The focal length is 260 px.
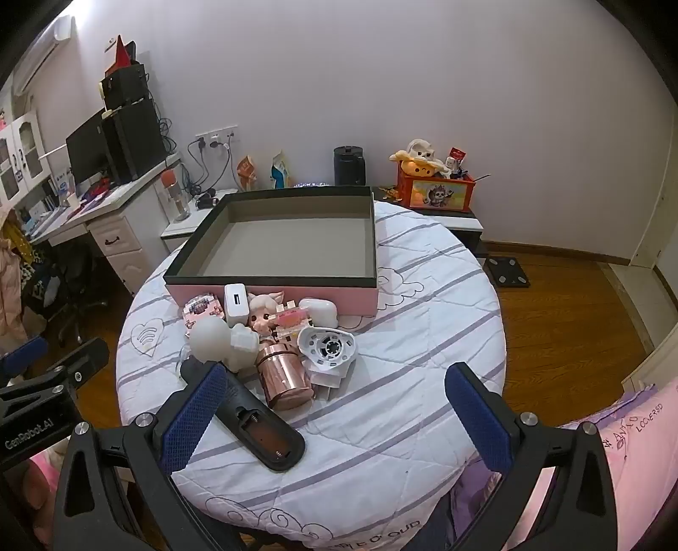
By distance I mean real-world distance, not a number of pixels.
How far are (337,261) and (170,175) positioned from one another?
1.05 meters

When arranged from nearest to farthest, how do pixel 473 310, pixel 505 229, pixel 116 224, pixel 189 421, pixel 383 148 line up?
1. pixel 189 421
2. pixel 473 310
3. pixel 116 224
4. pixel 383 148
5. pixel 505 229

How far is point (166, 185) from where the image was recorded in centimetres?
94.7

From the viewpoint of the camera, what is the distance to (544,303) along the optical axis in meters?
1.16

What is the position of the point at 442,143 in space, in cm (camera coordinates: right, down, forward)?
(52.9, -72.3, 105.5)

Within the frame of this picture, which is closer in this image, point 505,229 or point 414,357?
point 414,357

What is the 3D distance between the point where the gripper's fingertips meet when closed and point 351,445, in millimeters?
129

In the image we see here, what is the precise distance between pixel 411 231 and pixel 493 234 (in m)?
1.33

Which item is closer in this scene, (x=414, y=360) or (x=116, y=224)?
(x=414, y=360)

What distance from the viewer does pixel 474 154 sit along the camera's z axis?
106.4 centimetres

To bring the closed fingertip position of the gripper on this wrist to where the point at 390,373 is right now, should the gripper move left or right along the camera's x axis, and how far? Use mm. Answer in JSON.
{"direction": "right", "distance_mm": 57}

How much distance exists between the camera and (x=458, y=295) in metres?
0.32

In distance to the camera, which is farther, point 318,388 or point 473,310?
point 473,310

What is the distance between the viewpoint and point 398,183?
1.16 metres

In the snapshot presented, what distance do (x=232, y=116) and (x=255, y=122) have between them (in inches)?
5.03

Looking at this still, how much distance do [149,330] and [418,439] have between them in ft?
1.20

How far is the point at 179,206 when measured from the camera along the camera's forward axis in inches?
41.56

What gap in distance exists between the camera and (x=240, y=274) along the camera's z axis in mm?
373

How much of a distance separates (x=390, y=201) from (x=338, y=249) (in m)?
0.85

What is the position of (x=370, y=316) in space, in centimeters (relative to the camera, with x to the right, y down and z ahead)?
(4.3, 3.1, 30.9)

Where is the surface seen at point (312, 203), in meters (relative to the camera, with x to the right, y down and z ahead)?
(-0.040, -0.159, 0.458)

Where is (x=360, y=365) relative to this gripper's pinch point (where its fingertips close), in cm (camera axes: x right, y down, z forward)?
(2.6, 4.2, 13.5)

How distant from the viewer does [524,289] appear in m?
1.24

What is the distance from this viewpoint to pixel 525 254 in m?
1.46

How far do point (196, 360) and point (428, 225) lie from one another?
0.41m

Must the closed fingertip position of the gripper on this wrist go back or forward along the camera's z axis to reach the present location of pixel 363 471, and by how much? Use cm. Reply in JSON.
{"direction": "forward", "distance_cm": 5.8}

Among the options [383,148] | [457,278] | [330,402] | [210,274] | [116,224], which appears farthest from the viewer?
[383,148]
